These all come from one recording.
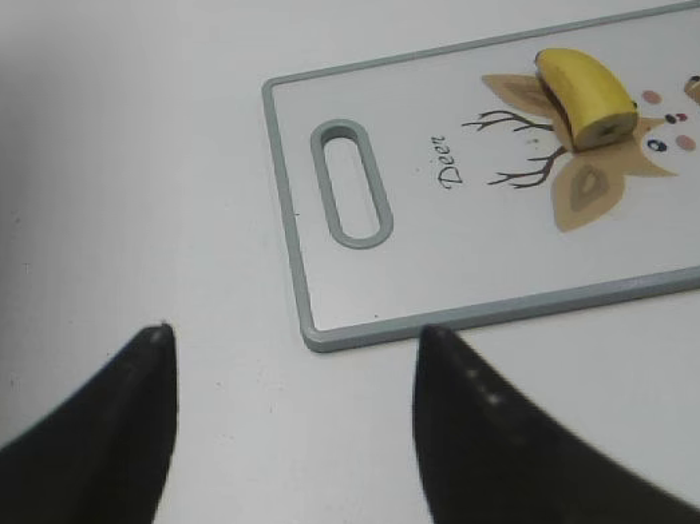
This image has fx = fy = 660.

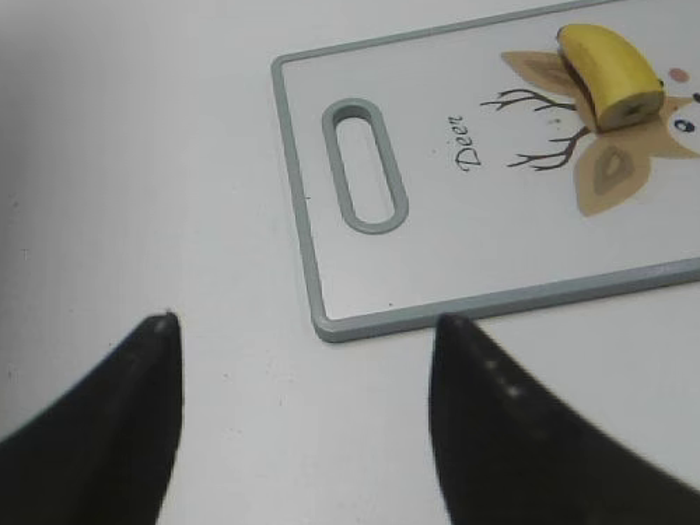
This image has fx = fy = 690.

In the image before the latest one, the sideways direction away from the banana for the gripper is left.
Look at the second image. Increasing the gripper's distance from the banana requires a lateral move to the left.
